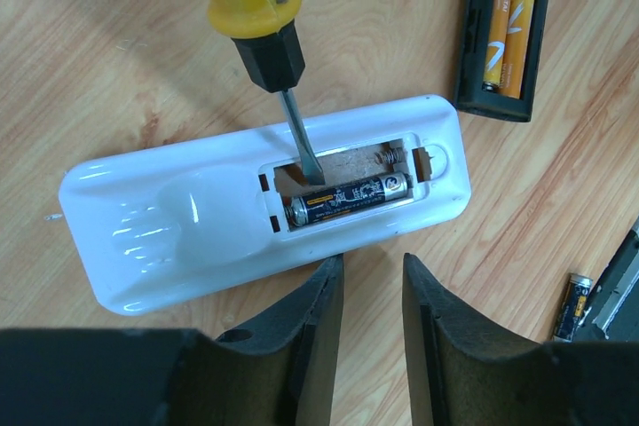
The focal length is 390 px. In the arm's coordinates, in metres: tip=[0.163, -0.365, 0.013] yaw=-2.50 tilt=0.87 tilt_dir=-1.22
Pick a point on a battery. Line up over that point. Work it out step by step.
Battery: at (351, 197)
Going straight down, the gripper lands at: (365, 257)
Gap right in the picture ~ -0.012 m
Gap up in the picture ~ 0.026 m
Picture right, in the arm's axes = (cos(yaw), sin(yaw)) = (cos(-2.50), sin(-2.50)) = (-0.801, -0.598)
Picture up, in the arm's axes = (-sin(yaw), cos(yaw)) = (0.598, -0.801)
Move = gap right * picture right + gap up * picture up = -0.012 * (-0.801, -0.598) + 0.026 * (0.598, -0.801) = (0.025, -0.014) m
Goal = tip + move = (0.163, -0.365) + (0.025, -0.014) = (0.188, -0.379) m
Length of the move = sqrt(0.025**2 + (-0.014)**2) = 0.029 m
Lined up to begin with (within 0.02 m)? 0.029 >= 0.02, so no
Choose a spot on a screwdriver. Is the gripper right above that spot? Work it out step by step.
Screwdriver: at (254, 21)
Going straight down, the gripper lands at: (365, 257)
Gap right in the picture ~ -0.045 m
Gap up in the picture ~ 0.060 m
Picture right, in the arm's axes = (cos(yaw), sin(yaw)) = (cos(-2.50), sin(-2.50)) = (-0.801, -0.598)
Picture up, in the arm's axes = (-sin(yaw), cos(yaw)) = (0.598, -0.801)
Move = gap right * picture right + gap up * picture up = -0.045 * (-0.801, -0.598) + 0.060 * (0.598, -0.801) = (0.072, -0.021) m
Goal = tip + move = (0.163, -0.365) + (0.072, -0.021) = (0.235, -0.386) m
Length of the move = sqrt(0.072**2 + (-0.021)**2) = 0.075 m
Lined up (within 0.02 m)? 0.075 >= 0.02, so no
